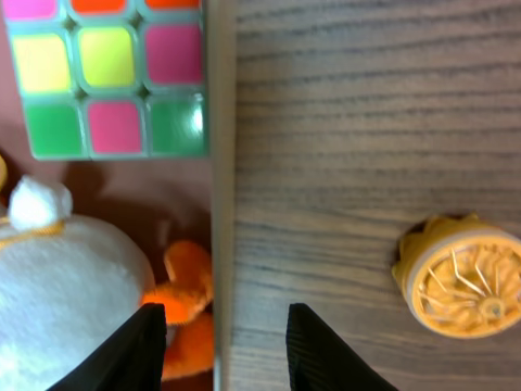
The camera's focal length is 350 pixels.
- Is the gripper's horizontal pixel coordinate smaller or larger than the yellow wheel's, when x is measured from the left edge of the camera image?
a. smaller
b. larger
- a.
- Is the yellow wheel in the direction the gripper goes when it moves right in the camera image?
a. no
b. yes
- b.
